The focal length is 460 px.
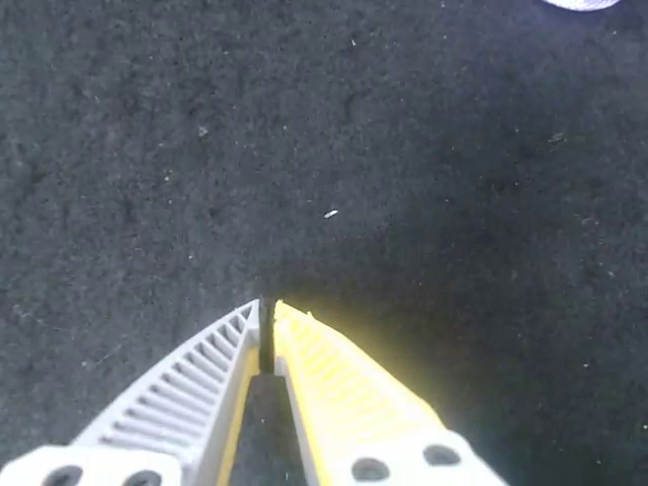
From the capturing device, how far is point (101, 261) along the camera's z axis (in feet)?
0.49

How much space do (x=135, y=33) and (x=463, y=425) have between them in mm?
169

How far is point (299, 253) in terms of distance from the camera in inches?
5.86

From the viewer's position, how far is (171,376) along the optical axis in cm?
9.8

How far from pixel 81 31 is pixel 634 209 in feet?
0.65

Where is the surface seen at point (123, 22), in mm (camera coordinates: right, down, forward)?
(-67, -75, 163)

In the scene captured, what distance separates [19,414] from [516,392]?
153 millimetres

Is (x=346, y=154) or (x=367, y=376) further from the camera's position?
(x=346, y=154)

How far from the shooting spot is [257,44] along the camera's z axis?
0.526 feet

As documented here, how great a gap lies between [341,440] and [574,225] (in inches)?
4.41

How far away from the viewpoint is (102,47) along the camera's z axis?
16.1 cm

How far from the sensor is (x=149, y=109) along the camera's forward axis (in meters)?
0.16

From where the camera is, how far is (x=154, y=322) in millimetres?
146

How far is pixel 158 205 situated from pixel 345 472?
107 mm

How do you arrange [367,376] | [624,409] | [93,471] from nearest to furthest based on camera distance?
1. [93,471]
2. [367,376]
3. [624,409]

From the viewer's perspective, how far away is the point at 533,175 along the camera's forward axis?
152 mm

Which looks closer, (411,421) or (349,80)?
(411,421)

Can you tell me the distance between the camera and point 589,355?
0.470 feet

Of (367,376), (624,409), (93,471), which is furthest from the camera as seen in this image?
(624,409)

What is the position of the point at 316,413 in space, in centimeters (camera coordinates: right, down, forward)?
(0.1, 3.4, 8.9)

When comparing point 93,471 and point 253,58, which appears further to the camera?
point 253,58

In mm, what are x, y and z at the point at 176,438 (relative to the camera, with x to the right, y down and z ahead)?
(-24, 35, 81)

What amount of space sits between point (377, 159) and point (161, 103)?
76 millimetres
